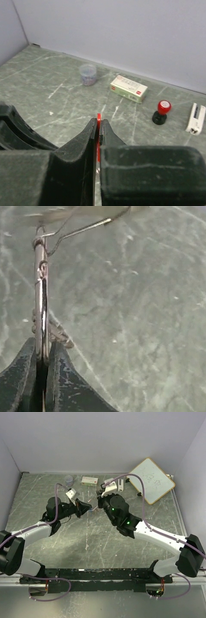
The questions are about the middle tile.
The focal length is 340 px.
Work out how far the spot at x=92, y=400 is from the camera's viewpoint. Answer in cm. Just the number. 8.7
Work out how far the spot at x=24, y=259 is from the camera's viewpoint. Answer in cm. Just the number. 43.0
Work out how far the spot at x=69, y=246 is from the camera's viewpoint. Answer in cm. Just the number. 47.6
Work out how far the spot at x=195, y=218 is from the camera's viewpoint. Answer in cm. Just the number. 64.3
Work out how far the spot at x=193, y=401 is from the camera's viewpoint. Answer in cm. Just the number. 39.6
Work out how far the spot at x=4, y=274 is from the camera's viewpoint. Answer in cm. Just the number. 40.4
